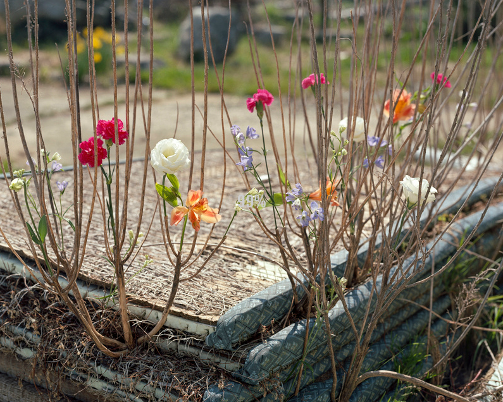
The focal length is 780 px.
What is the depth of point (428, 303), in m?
1.791
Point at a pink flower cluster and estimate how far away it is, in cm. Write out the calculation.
Position in the image: (104, 134)
Edge pixels: (80, 162), (121, 121)
Size in the image = √((121 − 80)² + (162 − 121)²) = 58 px
Real size ≈ 9.2 cm
Distance = focal length × real size / size in the image = 780 × 9.2 / 58 = 123.7 cm
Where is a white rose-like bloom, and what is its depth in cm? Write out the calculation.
Position in the image: (169, 156)
Edge pixels: (150, 158), (188, 154)
Size in the image = √((188 − 150)² + (158 − 154)²) = 38 px
Real size ≈ 5.8 cm
Distance = focal length × real size / size in the image = 780 × 5.8 / 38 = 119.1 cm
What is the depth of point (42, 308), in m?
1.474
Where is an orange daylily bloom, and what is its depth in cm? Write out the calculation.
Position in the image: (195, 211)
Edge pixels: (171, 210), (217, 211)
Size in the image = √((217 − 171)² + (211 − 210)²) = 46 px
Real size ≈ 7.4 cm
Distance = focal length × real size / size in the image = 780 × 7.4 / 46 = 125.5 cm
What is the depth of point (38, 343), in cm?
142.5
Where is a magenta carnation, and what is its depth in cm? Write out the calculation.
Position in the image: (110, 130)
Edge pixels: (97, 125), (127, 136)
Size in the image = √((127 − 97)² + (136 − 125)²) = 32 px
Real size ≈ 5.1 cm
Distance = focal length × real size / size in the image = 780 × 5.1 / 32 = 124.3 cm
